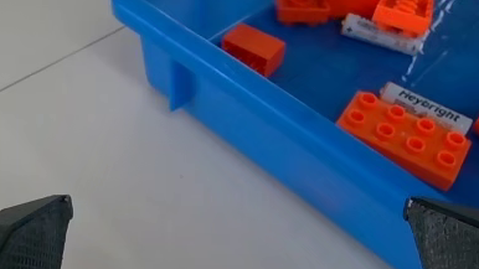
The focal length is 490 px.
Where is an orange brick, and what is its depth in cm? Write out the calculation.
Location: (431, 149)
Opposite edges: (346, 109), (461, 166)
Span in the image = √((461 - 346)² + (166 - 109)²) = 128 px
Physical span ≈ 5.8 cm
Distance from the camera = focal length × physical span / span in the image = 490 × 5.8 / 128 = 22.2 cm
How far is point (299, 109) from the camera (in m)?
0.183
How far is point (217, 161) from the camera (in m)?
0.240
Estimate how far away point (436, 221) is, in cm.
8.8
